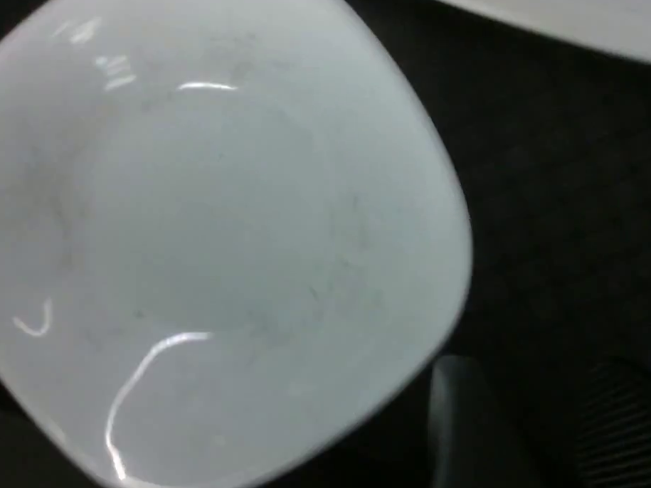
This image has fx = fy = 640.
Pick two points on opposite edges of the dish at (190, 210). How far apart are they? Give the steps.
True size ≈ 13.4 cm
Edges: (43, 7), (346, 431)
Apparent size = sqrt((346 - 43)^2 + (431 - 7)^2) = 521 px
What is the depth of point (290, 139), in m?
0.19
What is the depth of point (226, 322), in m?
0.19
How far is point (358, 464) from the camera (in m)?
0.20
